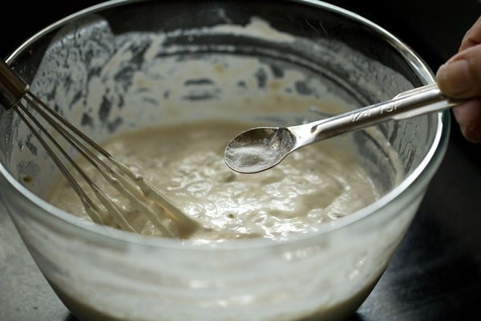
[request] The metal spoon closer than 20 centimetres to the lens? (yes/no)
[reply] no
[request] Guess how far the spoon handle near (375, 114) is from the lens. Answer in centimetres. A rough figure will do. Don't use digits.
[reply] thirty-five centimetres
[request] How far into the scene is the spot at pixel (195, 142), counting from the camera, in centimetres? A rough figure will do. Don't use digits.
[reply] forty-five centimetres
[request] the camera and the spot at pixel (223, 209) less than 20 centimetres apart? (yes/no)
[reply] no
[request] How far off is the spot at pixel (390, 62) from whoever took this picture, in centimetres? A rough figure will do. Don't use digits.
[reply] forty centimetres
